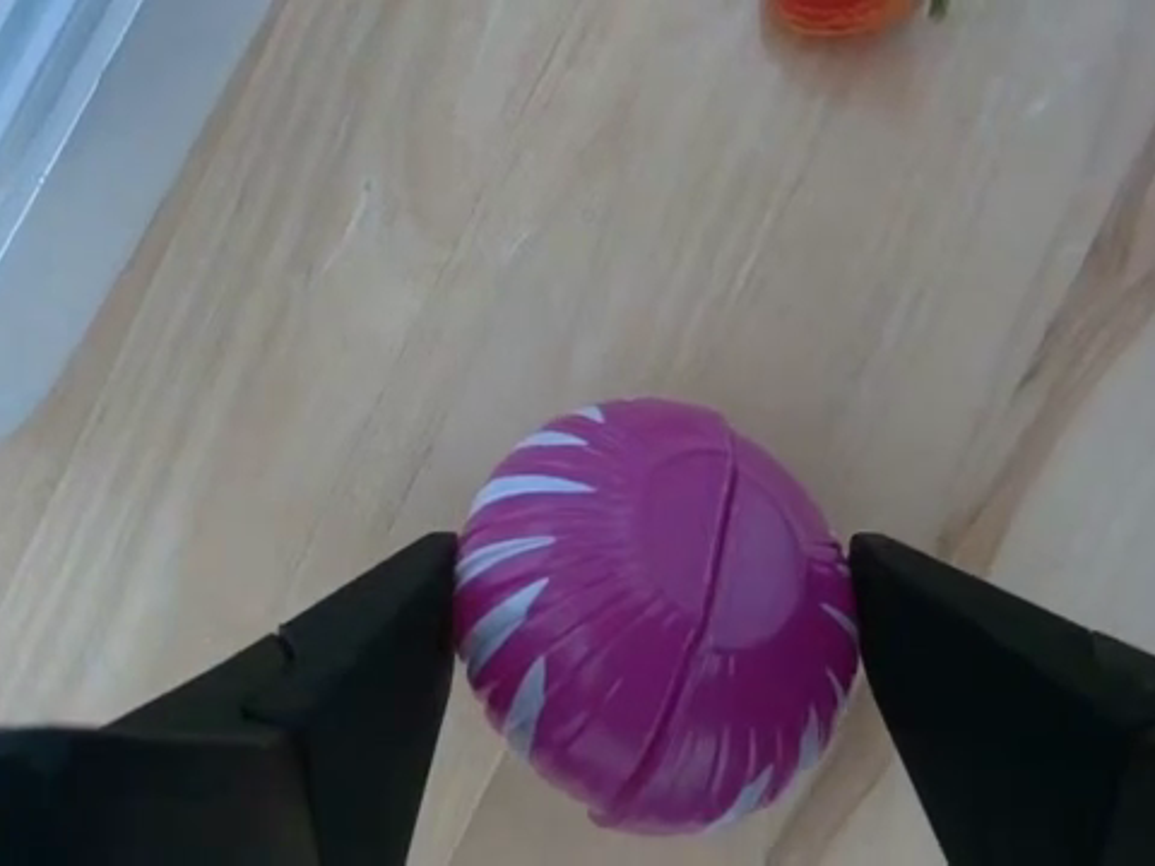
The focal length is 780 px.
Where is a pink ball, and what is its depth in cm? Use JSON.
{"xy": [660, 641], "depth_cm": 8.8}
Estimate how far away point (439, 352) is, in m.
0.133
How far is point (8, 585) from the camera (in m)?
0.140
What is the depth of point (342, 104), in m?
0.134
